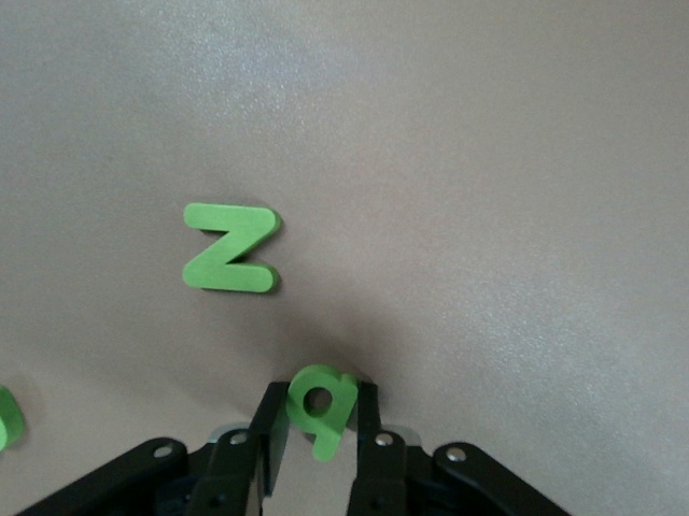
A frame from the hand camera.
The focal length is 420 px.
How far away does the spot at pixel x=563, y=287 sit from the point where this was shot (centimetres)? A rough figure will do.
15 centimetres.
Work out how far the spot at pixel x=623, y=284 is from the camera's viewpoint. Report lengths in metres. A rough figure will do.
The spot at pixel x=623, y=284 sits about 0.15 metres away.
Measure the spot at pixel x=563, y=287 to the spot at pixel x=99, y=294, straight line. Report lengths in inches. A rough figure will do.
It's about 7 inches.
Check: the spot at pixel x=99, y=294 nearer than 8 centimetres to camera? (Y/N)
N
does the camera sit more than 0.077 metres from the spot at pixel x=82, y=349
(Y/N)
Y
